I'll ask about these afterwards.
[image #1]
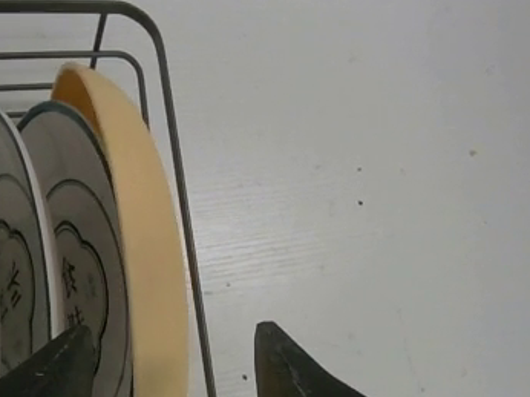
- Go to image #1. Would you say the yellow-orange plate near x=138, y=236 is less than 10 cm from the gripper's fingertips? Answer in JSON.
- {"answer": true}
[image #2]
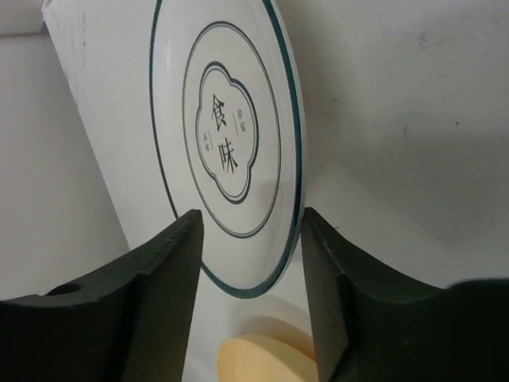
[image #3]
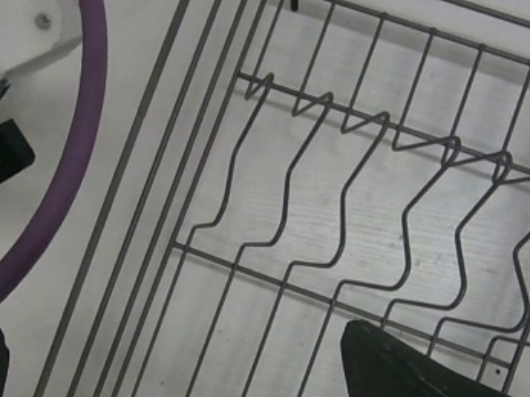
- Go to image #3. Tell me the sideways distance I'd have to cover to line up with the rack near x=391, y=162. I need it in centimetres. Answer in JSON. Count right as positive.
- {"right_cm": 12.6}
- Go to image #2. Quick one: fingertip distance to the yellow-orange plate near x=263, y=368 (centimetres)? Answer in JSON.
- {"answer_cm": 19.7}
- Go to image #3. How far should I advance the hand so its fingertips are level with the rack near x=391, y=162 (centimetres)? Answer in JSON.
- {"answer_cm": 20.0}
